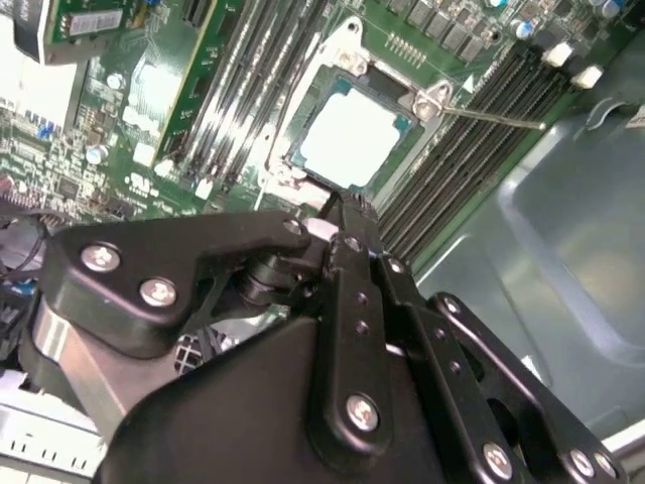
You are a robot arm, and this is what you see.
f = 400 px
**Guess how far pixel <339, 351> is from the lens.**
7.2 centimetres.

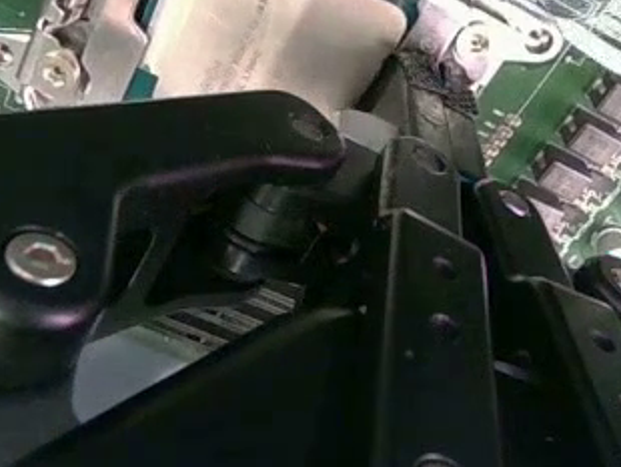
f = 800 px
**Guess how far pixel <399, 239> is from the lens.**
9.2 centimetres.

